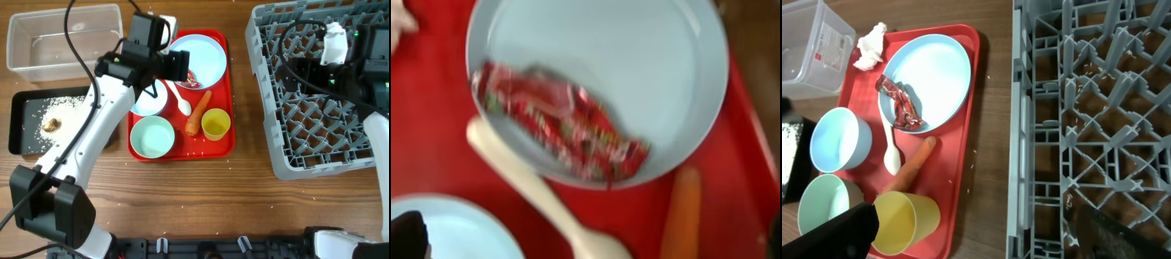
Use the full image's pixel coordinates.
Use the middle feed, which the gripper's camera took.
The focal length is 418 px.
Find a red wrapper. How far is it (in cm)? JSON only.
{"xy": [559, 121], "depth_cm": 28.6}
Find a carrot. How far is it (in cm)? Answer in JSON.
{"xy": [675, 245], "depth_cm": 27.1}
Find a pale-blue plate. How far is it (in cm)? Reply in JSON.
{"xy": [612, 21], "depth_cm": 31.7}
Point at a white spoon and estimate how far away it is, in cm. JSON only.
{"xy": [562, 219], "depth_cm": 27.5}
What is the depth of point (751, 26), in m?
0.340
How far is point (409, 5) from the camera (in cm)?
29.9
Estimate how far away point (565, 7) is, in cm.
31.3
